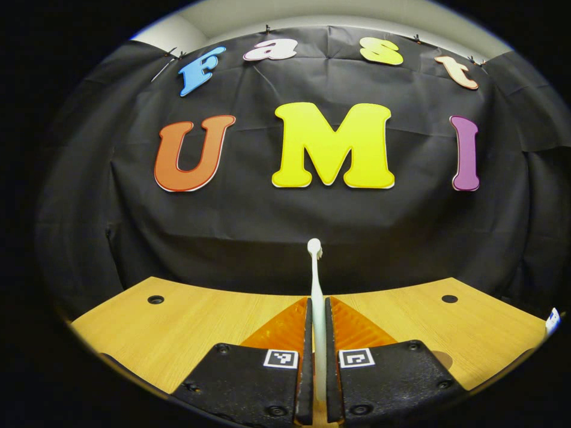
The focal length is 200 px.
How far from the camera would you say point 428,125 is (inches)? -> About 17.2 in
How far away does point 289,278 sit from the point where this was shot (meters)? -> About 0.514 m
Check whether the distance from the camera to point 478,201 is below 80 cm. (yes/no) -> Yes
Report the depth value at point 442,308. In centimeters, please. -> About 30.5 cm
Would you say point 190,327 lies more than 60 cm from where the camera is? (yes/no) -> No
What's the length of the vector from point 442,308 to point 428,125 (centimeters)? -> About 63.6 cm
